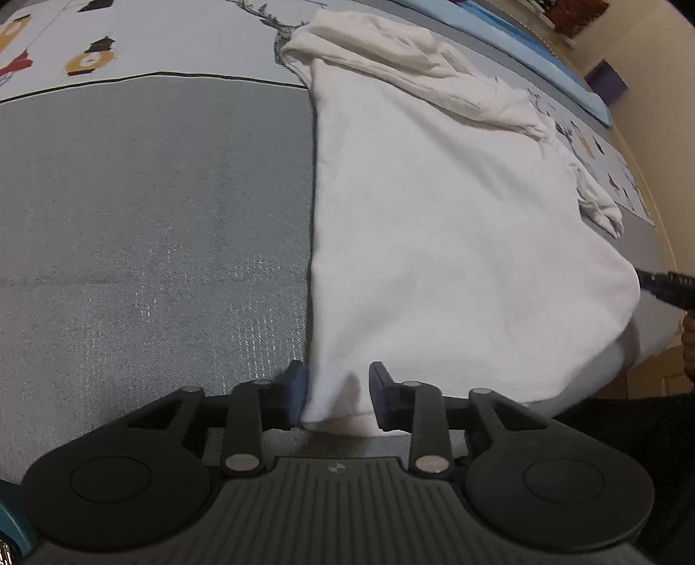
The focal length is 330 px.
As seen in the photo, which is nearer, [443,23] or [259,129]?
[259,129]

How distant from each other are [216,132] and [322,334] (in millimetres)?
204

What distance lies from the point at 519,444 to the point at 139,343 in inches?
8.63

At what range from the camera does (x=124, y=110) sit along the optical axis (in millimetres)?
228

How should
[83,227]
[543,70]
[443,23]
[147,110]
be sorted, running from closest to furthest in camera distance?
[83,227] < [147,110] < [443,23] < [543,70]

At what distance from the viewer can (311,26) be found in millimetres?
339

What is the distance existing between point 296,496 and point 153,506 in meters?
0.027

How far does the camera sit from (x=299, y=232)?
25.5cm

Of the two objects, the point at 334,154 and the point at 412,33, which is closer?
the point at 334,154

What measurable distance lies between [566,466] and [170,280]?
23.6 cm

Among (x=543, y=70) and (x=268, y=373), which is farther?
(x=543, y=70)

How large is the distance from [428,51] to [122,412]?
56.4 centimetres

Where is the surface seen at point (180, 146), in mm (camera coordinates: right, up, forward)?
(-140, 125, 239)

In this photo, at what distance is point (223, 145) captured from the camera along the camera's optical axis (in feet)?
0.834

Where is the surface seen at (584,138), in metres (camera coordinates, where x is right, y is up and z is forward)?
(0.713, 0.440, 0.665)

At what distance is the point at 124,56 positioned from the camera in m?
0.243

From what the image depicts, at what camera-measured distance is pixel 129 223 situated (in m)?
0.207

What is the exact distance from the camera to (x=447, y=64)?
40.6 cm

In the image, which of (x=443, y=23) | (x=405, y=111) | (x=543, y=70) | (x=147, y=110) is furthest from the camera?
(x=543, y=70)

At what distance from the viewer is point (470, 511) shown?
4.5 cm

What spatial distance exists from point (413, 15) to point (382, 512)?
2.693ft

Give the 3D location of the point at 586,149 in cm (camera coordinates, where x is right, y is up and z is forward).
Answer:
(68.0, 38.6, 63.7)

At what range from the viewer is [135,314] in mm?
193
